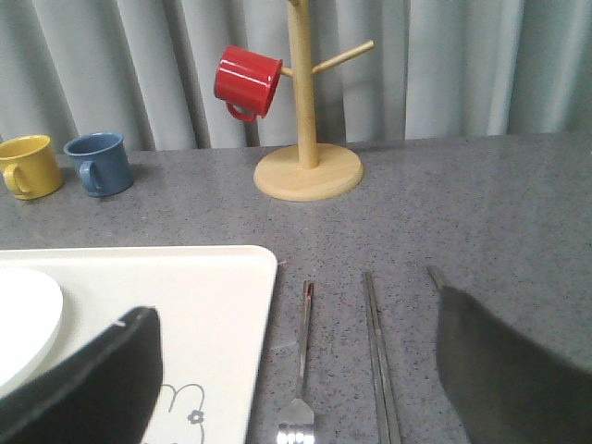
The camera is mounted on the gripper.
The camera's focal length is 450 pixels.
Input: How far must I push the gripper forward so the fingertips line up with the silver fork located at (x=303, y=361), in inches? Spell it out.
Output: eight inches
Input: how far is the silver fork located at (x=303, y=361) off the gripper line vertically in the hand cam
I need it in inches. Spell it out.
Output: seven inches down
